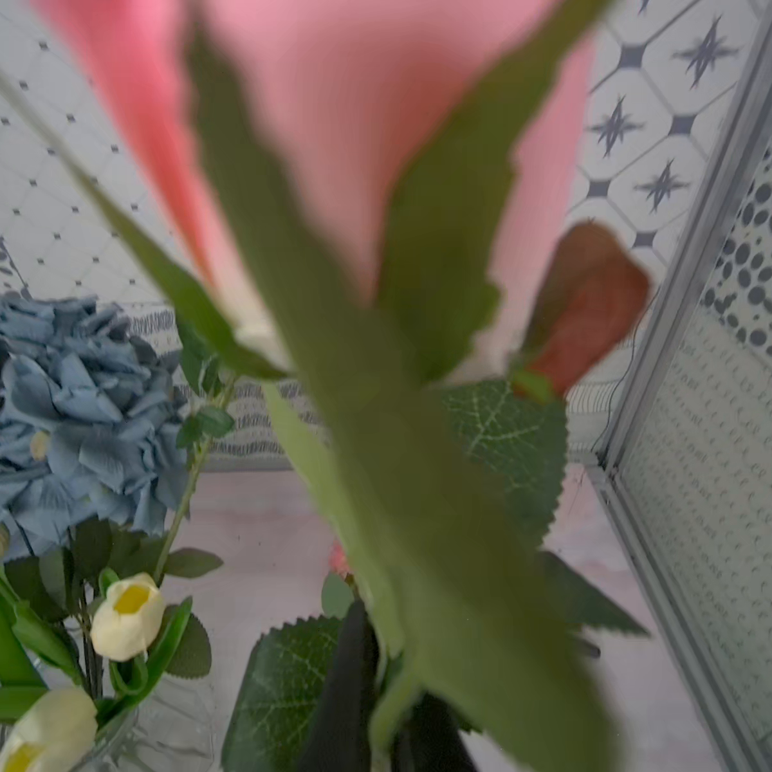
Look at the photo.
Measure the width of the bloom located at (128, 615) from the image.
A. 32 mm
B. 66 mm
A. 32 mm
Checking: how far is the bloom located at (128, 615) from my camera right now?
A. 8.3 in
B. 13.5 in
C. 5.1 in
A. 8.3 in
